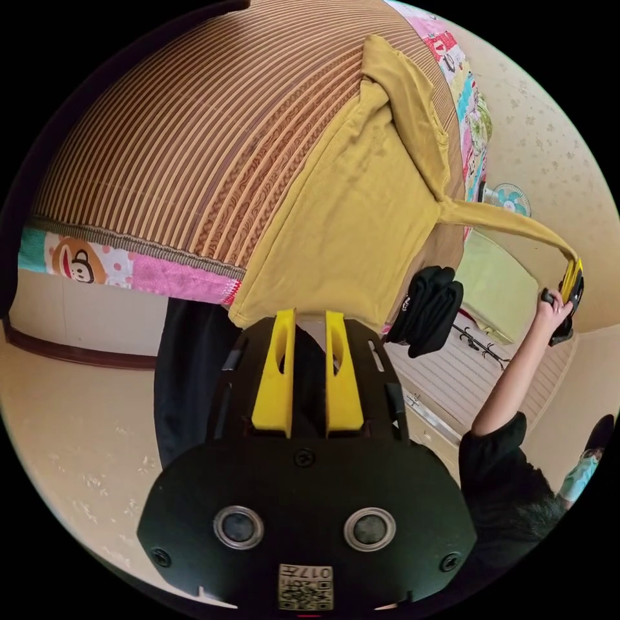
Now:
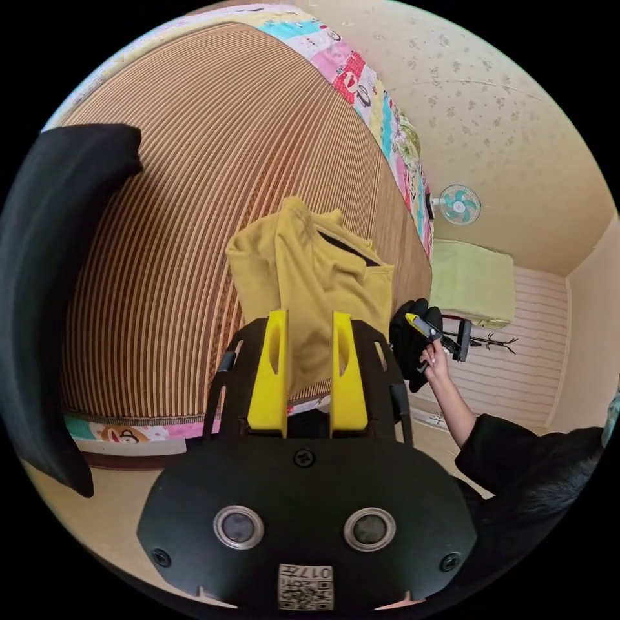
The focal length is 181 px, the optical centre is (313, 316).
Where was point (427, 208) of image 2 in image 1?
[479, 193]
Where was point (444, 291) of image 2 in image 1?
[466, 282]
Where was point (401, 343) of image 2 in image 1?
[419, 299]
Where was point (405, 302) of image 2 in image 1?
[433, 265]
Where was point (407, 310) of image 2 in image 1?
[431, 273]
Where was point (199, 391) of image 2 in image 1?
[196, 216]
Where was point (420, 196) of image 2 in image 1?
[476, 178]
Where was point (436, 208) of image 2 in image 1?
[487, 198]
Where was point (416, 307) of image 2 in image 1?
[443, 271]
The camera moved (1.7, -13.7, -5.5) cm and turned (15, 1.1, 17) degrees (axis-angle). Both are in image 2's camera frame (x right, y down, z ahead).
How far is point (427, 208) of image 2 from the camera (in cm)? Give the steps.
Same point in image 1: (479, 193)
Lens distortion: too large to triangulate
Estimated depth ≈ 126.9 cm
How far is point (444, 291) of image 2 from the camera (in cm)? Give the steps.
Same point in image 1: (466, 282)
Lens distortion: too large to triangulate
Estimated depth ≈ 195.2 cm
